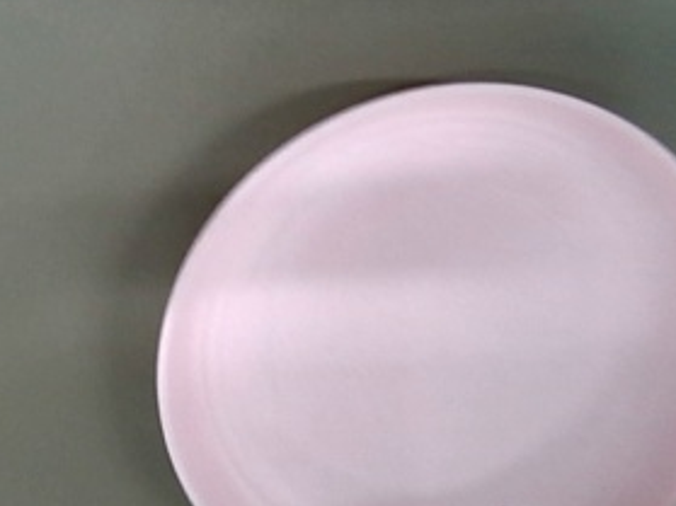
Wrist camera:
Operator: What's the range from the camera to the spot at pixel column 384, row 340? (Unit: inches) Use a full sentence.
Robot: Looking through the camera, the spot at pixel column 384, row 340 is about 13.2 in away.
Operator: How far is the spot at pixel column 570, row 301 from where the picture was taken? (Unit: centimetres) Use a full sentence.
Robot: The spot at pixel column 570, row 301 has a depth from the camera of 34.0 cm.
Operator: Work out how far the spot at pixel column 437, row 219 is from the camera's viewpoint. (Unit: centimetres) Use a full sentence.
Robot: Measured from the camera, the spot at pixel column 437, row 219 is 32.1 cm away.
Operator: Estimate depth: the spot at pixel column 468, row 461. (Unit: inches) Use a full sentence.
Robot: The spot at pixel column 468, row 461 lies at roughly 14.1 in from the camera.
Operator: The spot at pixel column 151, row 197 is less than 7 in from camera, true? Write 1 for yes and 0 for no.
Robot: 0
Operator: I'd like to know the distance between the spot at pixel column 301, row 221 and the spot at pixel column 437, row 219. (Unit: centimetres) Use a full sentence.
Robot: In the real scene, the spot at pixel column 301, row 221 and the spot at pixel column 437, row 219 are separated by 4.7 cm, point to point.
